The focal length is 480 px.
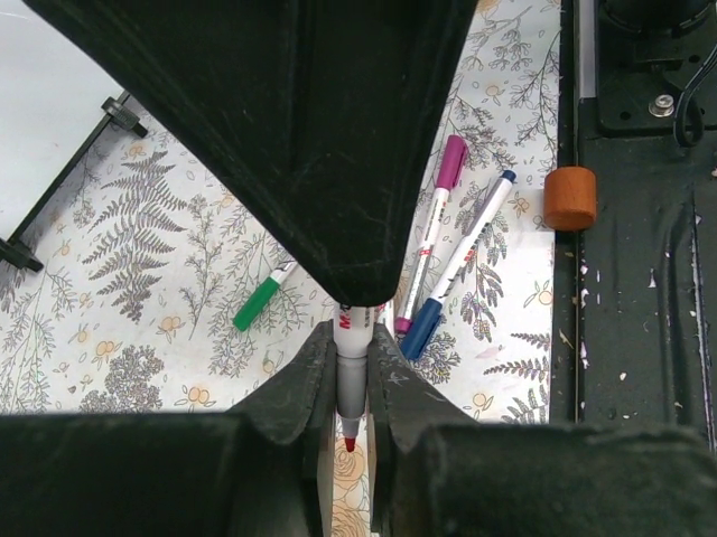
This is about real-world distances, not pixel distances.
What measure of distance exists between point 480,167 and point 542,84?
0.077m

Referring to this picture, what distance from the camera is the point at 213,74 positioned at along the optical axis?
75 millimetres

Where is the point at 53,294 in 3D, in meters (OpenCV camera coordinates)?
(-0.260, 0.022, 0.406)

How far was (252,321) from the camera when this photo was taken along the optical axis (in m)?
0.338

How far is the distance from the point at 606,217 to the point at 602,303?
0.055 meters

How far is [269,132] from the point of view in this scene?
0.263 ft

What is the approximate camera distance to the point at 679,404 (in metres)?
0.249

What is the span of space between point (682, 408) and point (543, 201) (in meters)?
0.141

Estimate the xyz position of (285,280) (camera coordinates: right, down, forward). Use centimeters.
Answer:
(-5.2, 0.8, 34.5)

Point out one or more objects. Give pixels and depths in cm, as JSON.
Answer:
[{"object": "red-tipped marker", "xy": [353, 336], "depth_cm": 11.3}]

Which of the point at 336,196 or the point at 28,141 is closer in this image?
the point at 336,196

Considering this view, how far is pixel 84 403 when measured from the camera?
0.358 meters

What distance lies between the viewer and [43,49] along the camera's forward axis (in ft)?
1.317

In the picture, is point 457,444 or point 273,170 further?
point 273,170

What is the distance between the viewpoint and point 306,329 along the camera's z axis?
32.7 centimetres

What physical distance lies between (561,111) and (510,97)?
0.037 m

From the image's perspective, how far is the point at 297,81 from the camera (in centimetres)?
7.5

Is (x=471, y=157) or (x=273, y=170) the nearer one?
(x=273, y=170)
